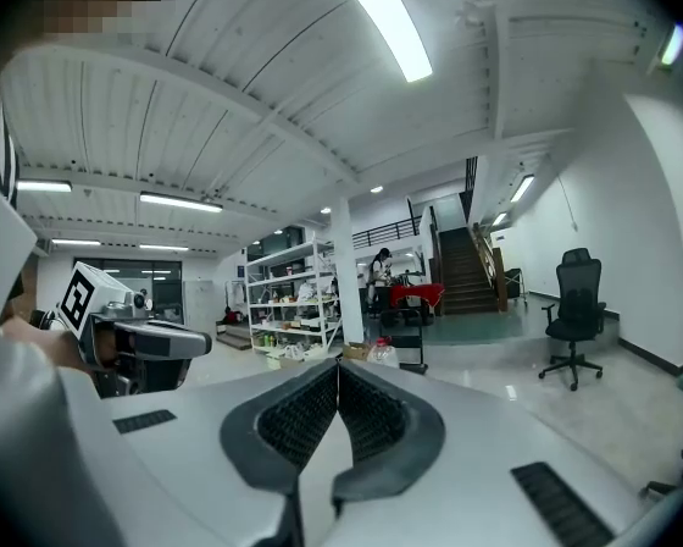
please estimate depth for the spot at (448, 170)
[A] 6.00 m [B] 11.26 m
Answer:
A
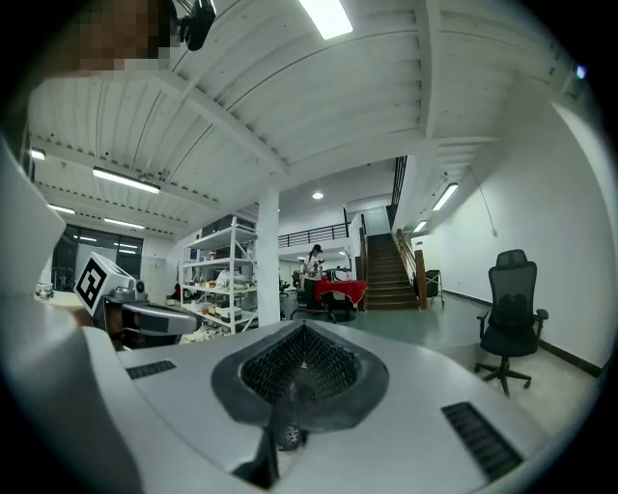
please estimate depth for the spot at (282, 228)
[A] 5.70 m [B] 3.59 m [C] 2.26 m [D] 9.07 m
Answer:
D
